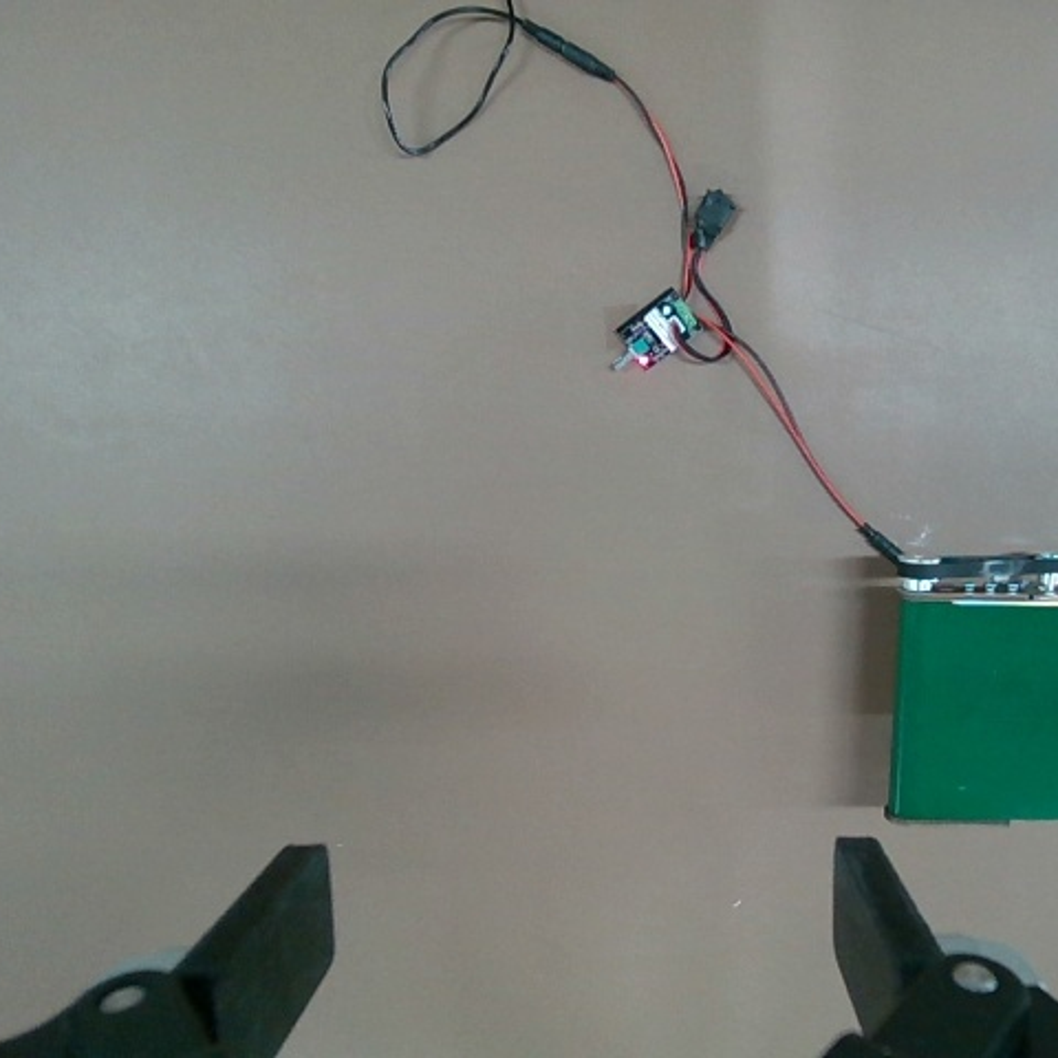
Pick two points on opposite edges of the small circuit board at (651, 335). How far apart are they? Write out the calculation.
True size ≈ 6.5 cm
Edge pixels: (613, 364), (688, 307)
Size in pixels = √((688 − 613)² + (364 − 307)²) = 94 px
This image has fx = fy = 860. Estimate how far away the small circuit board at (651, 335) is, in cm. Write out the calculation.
Depth = focal length × true size ÷ size in pixels = 860 × 6.5 ÷ 94 = 59.5 cm
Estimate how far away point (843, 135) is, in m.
0.577
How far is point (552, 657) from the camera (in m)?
0.626
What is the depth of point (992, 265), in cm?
58.9
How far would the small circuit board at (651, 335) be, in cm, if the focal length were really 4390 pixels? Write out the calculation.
Depth = focal length × true size ÷ size in pixels = 4390 × 6.5 ÷ 94 = 303.6 cm
